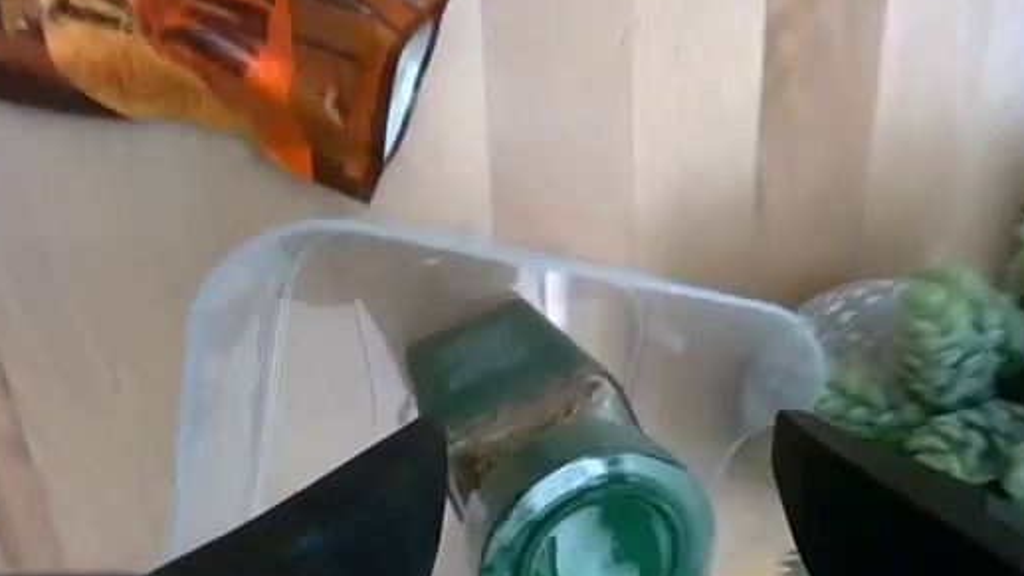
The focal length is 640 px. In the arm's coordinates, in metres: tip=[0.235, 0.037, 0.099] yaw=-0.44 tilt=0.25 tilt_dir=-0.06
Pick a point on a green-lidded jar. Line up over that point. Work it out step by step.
Green-lidded jar: pixel (573, 517)
Spot straight below the gripper: (589, 426)
Offset right in the image ≈ -0.006 m
Offset up in the image ≈ -0.013 m
Image right, in the arm's axes = (cos(yaw), sin(yaw)) = (cos(-0.44), sin(-0.44)) = (0.905, -0.426)
Image up, in the arm's axes = (-sin(yaw), cos(yaw)) = (0.426, 0.905)
Move = offset right · image right + offset up · image up = -0.006 · (0.905, -0.426) + (-0.013) · (0.426, 0.905) = (-0.011, -0.009) m
Target = tip + move = (0.235, 0.037) + (-0.011, -0.009) = (0.224, 0.028) m
Distance to move = √((-0.011)² + (-0.009)²) = 0.014 m
Lined up before moving (within 0.02 m)? 0.014 < 0.02, so yes
